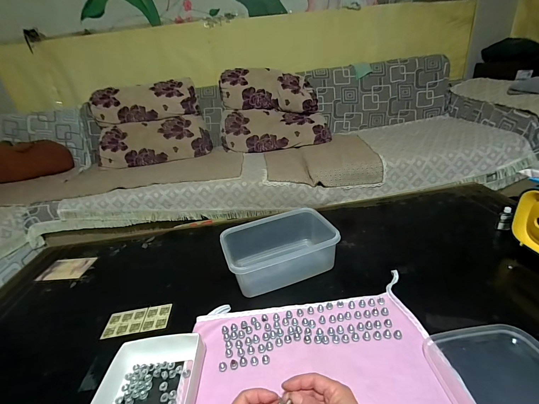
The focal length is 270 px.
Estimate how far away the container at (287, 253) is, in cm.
62.4
